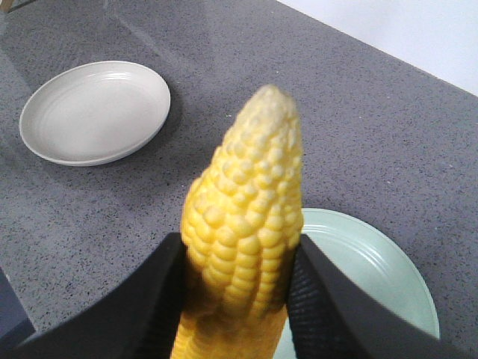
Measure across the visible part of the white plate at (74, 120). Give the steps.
Physical span ≈ 20.2 cm
Edge pixels: (22, 138), (168, 89)
Span in the image = √((168 − 22)² + (138 − 89)²) = 154 px
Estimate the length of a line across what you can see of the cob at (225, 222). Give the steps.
Physical span ≈ 3.5 cm
Edge pixels: (182, 219), (302, 228)
Span in the image = √((302 − 182)² + (228 − 219)²) = 120 px
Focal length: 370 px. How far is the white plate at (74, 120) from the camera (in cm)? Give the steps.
Distance from the camera = focal length × physical span ÷ span in the image = 370 × 20.2 ÷ 154 = 48.5 cm
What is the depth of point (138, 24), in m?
0.69
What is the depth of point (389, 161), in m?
0.47
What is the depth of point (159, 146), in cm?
49.9
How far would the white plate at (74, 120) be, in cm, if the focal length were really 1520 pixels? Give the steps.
Distance from the camera = focal length × physical span ÷ span in the image = 1520 × 20.2 ÷ 154 = 199.4 cm
